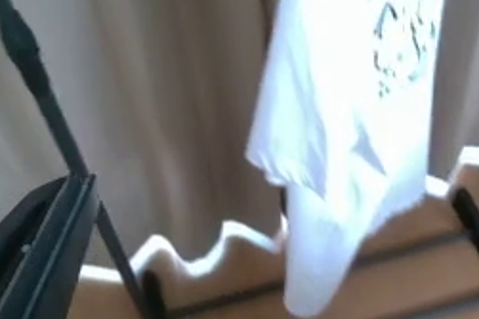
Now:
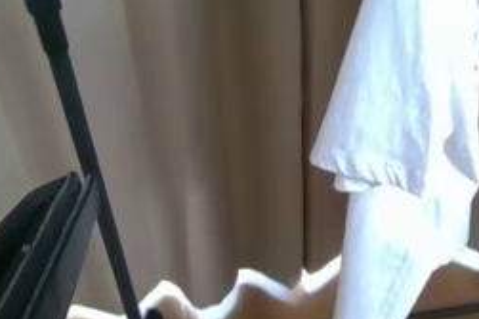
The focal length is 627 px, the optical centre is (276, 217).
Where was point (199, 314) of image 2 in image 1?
[190, 267]
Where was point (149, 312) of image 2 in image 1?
[145, 273]
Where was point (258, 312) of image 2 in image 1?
[246, 261]
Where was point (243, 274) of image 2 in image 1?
[227, 226]
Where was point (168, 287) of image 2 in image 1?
[159, 241]
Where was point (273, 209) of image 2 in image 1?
[249, 171]
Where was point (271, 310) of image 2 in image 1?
[258, 258]
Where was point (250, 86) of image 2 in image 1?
[217, 67]
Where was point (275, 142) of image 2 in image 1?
[245, 114]
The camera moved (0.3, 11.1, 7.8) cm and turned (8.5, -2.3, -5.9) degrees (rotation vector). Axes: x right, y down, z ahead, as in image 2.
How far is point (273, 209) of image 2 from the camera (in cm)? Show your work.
In image 1: (249, 171)
Lens distortion: small
Without the rotation = (249, 171) rotated by (-8.5, 2.3, 5.9) degrees = (274, 263)
Parallax in y = 263 - 209 = 54 px
Pixels from centre = 263 - 217 = 46 px
Depth = (focal length × move down - pixels from centre × move ahead) / parallax = (627 × 11.1 - 46 × 7.8) / 54 = (6959.7 - 358.8) / 54 = 6600.9 / 54 = 122.2 cm
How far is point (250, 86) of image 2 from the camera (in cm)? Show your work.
In image 1: (217, 67)
Lens distortion: small
Without the rotation = (217, 67) rotated by (-8.5, 2.3, 5.9) degrees = (254, 159)
Parallax in y = 159 - 86 = 73 px
Pixels from centre = 159 - 217 = -58 px
Depth = (focal length × move down - pixels from centre × move ahead) / parallax = (627 × 11.1 - (-58) × 7.8) / 73 = (6959.7 - (-452.4)) / 73 = 7412.1 / 73 = 101.5 cm
